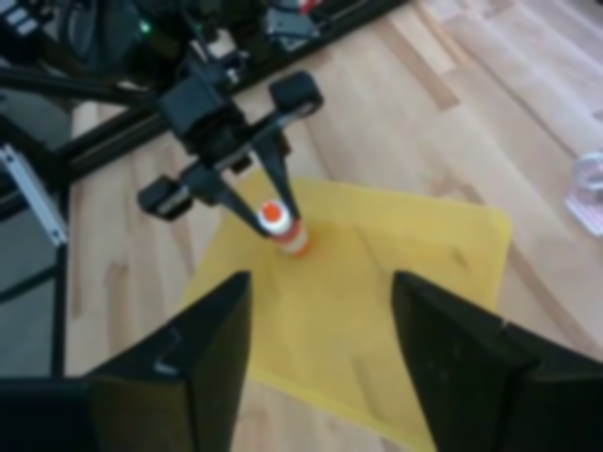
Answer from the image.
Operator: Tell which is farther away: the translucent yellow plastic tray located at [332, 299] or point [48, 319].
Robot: That would be point [48, 319].
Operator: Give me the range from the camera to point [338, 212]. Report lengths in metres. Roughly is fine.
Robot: That's 0.42 meters.
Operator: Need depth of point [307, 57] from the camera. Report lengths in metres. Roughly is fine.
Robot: Around 0.58 meters.
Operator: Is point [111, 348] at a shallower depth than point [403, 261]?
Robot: No
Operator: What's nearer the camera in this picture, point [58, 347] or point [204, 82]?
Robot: I'd say point [204, 82].
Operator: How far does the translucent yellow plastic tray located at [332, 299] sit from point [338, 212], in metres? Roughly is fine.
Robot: Roughly 0.09 meters in a straight line.
